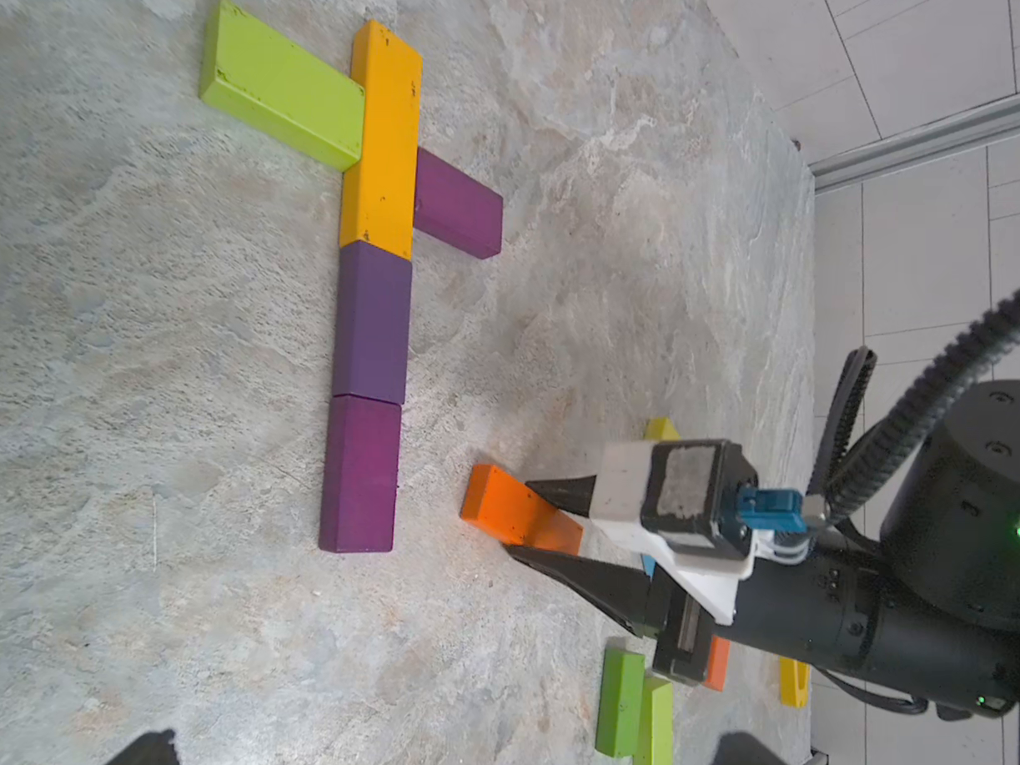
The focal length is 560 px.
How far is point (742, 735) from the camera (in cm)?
8.9
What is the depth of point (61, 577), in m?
0.166
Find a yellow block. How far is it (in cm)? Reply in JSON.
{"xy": [379, 181], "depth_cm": 23.4}
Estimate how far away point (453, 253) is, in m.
0.281
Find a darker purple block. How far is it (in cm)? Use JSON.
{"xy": [374, 274], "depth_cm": 23.1}
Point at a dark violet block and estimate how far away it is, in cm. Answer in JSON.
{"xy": [457, 205], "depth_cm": 26.6}
